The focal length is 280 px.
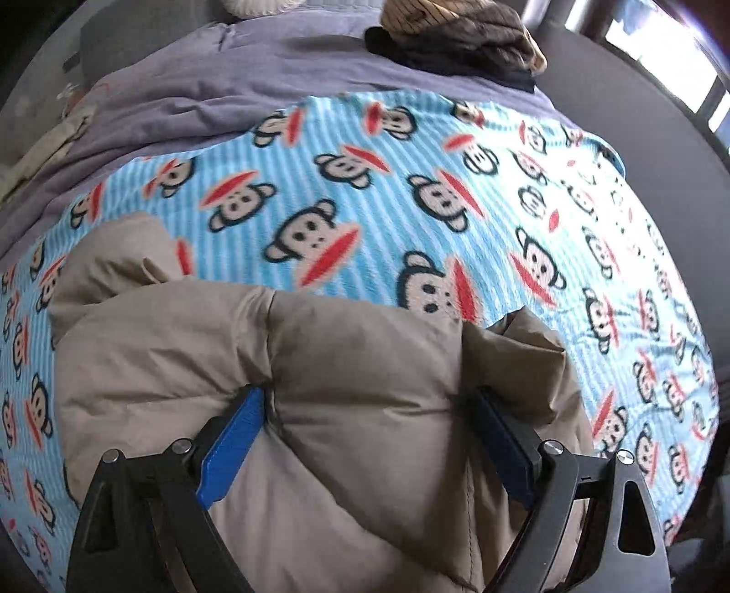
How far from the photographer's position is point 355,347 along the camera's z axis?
0.333 ft

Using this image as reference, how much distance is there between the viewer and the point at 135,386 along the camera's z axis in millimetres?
86

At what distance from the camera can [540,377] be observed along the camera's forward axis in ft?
0.273

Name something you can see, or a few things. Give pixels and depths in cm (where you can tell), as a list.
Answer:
- beige puffer jacket [346, 365]: 10.0 cm
- blue monkey-print blanket [365, 200]
- purple sheet [227, 91]: 31.9 cm

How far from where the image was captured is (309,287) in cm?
15.5

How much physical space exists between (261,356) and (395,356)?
0.172ft

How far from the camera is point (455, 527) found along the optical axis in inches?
3.09

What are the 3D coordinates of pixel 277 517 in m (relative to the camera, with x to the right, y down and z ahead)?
(-0.033, 0.076, 0.079)

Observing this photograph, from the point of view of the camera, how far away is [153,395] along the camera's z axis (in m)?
0.090

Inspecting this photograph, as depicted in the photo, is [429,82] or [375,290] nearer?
[375,290]

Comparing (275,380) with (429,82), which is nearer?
(275,380)

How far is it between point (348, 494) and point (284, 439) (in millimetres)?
34

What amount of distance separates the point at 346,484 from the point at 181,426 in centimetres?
6.8

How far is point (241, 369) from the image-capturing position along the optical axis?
10.4cm

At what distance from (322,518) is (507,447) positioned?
0.227 feet

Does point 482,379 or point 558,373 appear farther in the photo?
point 482,379

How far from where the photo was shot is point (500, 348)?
3.76 inches

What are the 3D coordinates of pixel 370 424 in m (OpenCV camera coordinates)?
(0.001, 0.041, 0.096)
